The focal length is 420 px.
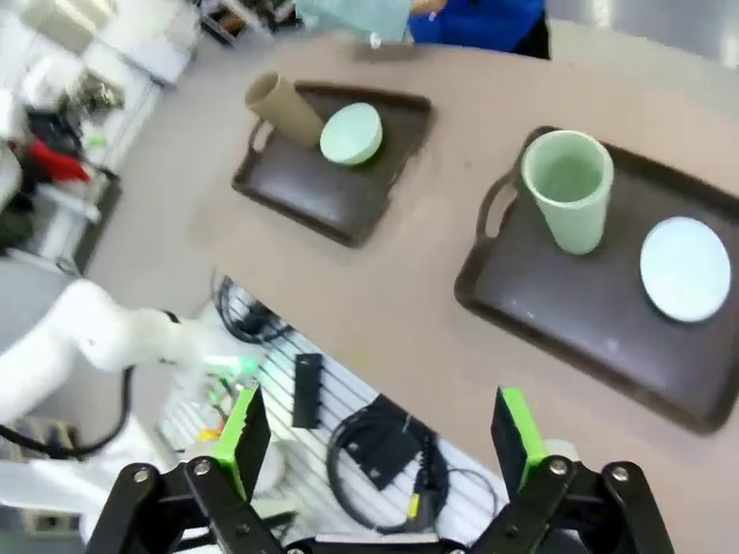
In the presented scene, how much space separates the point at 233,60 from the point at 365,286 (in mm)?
3064

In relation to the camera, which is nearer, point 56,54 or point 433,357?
point 433,357

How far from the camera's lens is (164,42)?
3085 millimetres

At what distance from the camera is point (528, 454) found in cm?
10.0

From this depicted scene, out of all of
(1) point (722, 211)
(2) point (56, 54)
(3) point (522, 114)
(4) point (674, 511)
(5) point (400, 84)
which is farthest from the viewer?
(2) point (56, 54)

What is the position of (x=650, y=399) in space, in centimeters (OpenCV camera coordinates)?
(32.2, 13.4, 40.4)

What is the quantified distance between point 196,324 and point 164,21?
3.64 m

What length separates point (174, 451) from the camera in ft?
3.05

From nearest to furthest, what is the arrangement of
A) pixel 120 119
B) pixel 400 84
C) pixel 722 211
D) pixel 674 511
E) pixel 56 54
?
pixel 674 511 → pixel 722 211 → pixel 400 84 → pixel 56 54 → pixel 120 119

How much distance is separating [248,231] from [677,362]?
764mm

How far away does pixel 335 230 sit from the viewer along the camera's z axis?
0.69 metres

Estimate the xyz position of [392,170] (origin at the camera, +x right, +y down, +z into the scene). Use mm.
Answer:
(28, -191, 675)

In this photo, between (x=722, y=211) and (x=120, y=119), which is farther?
(x=120, y=119)

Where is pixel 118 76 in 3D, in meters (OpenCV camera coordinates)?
(-2.291, -1.864, 2.920)

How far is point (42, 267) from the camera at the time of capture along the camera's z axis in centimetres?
295.5

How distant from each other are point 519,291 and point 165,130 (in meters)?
3.47

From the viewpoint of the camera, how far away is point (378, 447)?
69.4cm

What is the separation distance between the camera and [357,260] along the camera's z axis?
0.66 m

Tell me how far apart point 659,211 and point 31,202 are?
13.323 ft

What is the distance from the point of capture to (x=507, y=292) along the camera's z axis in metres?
0.53

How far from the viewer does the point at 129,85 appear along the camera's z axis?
120.00 inches

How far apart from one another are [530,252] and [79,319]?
0.70 meters

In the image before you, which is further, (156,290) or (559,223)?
(156,290)
